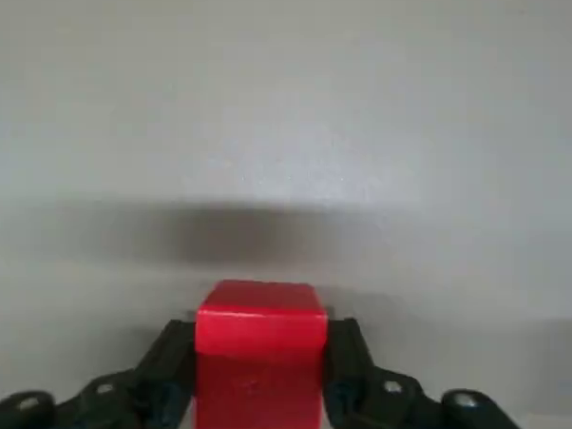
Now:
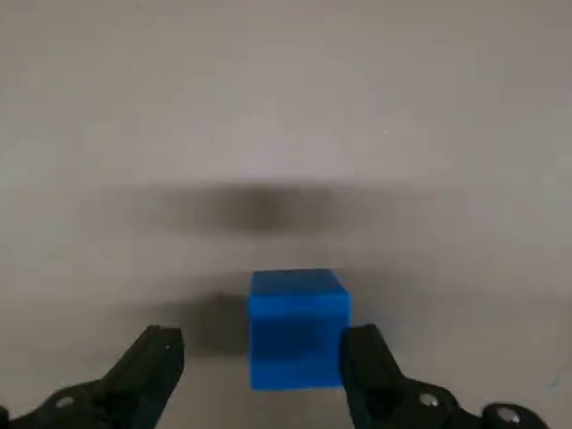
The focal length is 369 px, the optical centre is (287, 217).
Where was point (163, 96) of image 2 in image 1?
[551, 114]
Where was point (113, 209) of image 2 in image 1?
[482, 237]
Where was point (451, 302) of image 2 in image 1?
out of view
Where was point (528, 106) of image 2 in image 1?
out of view
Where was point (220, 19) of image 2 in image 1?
out of view
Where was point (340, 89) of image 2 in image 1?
out of view
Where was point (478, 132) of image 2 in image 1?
out of view
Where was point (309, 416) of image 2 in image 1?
out of view
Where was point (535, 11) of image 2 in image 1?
out of view
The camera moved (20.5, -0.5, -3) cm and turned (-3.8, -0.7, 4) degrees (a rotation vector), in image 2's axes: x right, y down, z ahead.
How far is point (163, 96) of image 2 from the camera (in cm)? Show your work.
Same point in image 1: (551, 114)
Lens distortion: small
With the camera's turn undone = (551, 114) rotated by (3.8, 0.7, -4) degrees = (555, 67)
Shift in x = 555 − 163 = 392 px
Pixels from centre = 555 − 287 = 268 px
Depth = (focal length × move right − pixels from centre × move ahead) / shift = (369 × 20.5 − 268 × (-3)) / 392 = (7564.5 − (-804)) / 392 = 8368.5 / 392 = 21.3 cm
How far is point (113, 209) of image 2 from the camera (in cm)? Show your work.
Same point in image 1: (482, 237)
Lens distortion: small
With the camera's turn undone = (482, 237) rotated by (3.8, 0.7, -4) degrees = (488, 199)
Shift in x = 488 − 113 = 375 px
Pixels from centre = 488 − 287 = 201 px
Depth = (focal length × move right − pixels from centre × move ahead) / shift = (369 × 20.5 − 201 × (-3)) / 375 = (7564.5 − (-603)) / 375 = 8167.5 / 375 = 21.8 cm
